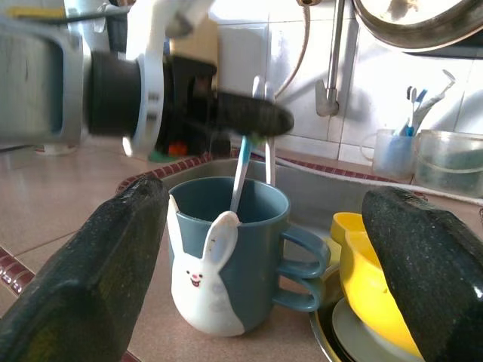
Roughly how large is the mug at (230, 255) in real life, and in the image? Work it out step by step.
Physical size: about 10.2 cm
Opposite edges: (170, 259), (329, 249)
Size in pixels = sqrt((329 - 170)^2 + (259 - 249)^2) = 159 px
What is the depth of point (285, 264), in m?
0.197
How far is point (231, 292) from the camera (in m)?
0.180
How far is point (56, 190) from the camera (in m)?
0.442
